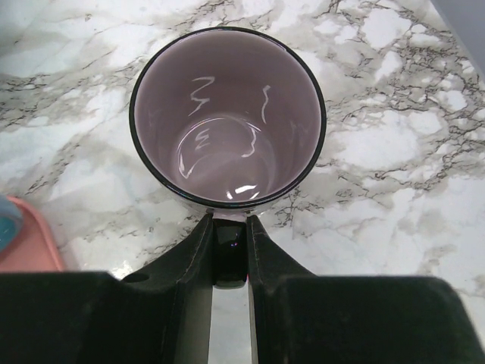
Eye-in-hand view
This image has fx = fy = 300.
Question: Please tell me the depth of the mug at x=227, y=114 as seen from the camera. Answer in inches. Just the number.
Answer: 7.2

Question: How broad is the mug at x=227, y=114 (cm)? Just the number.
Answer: 8.7

